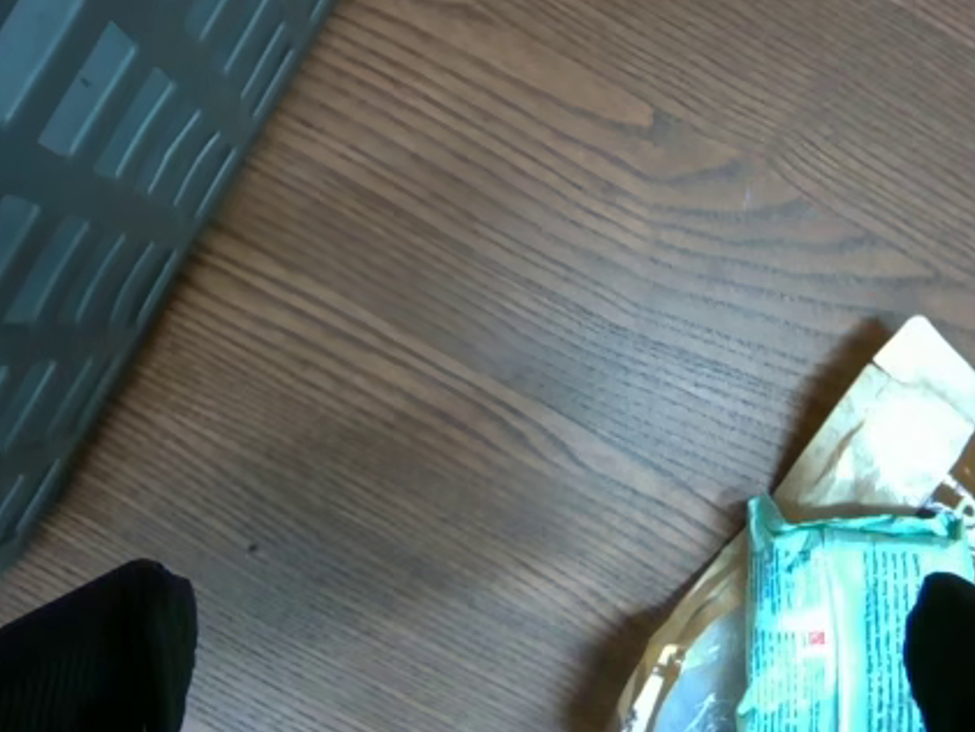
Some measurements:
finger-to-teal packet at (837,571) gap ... 19 centimetres
